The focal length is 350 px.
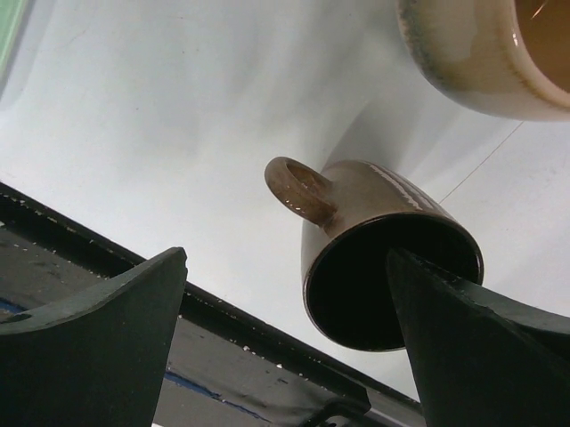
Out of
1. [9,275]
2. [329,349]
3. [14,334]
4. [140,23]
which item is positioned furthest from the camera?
[329,349]

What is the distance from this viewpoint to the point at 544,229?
0.721ft

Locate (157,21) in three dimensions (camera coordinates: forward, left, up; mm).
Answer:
(157, 60, 89)

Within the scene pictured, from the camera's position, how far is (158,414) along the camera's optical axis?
28.8 cm

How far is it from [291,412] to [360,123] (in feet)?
0.81

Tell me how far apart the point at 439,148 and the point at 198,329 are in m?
0.20

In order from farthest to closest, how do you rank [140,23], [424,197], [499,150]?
[499,150]
[140,23]
[424,197]

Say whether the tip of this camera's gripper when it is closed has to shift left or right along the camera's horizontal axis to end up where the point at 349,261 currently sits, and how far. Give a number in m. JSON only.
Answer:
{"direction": "right", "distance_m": 0.030}

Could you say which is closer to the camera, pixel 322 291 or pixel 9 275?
pixel 322 291

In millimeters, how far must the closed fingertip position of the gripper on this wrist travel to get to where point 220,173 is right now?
71

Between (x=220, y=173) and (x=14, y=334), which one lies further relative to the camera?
(x=220, y=173)

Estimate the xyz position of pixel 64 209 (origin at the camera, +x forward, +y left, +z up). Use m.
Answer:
(0.200, 0.130, 0.004)

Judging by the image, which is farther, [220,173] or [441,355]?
[220,173]

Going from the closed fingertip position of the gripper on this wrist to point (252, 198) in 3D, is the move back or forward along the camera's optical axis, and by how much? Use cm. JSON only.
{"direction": "forward", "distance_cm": 5.3}

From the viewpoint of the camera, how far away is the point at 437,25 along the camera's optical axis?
4.29 inches

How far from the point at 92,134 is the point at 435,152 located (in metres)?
0.18

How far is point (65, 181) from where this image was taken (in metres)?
0.19

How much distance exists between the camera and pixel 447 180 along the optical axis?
20.1 cm

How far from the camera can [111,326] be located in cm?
8.7

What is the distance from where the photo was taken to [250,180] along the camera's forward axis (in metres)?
0.20

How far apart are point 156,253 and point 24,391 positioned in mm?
161

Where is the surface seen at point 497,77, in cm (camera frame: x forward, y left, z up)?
(10.0, -6.1, 4.0)

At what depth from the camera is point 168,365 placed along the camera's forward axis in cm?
26.2

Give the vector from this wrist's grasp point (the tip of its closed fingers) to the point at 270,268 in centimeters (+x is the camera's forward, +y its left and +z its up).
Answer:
(7.7, 1.1, -1.7)

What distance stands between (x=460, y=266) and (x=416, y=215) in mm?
38

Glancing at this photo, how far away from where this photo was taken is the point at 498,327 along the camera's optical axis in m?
0.07
